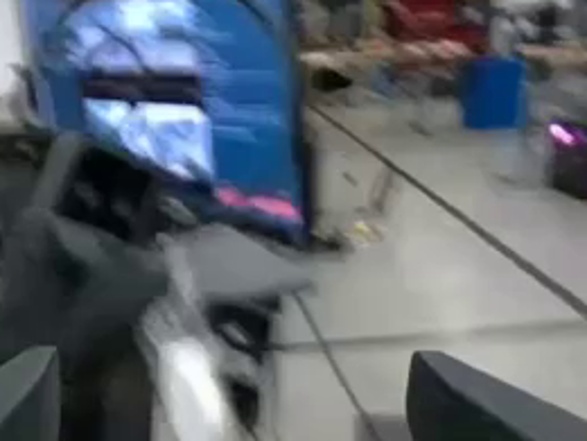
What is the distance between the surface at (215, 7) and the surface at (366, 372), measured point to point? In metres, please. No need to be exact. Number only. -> 2.18
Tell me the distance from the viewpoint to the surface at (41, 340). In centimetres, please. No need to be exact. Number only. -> 26
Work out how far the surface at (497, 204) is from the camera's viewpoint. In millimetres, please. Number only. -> 4894
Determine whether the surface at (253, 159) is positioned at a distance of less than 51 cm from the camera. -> no
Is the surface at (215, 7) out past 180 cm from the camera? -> no
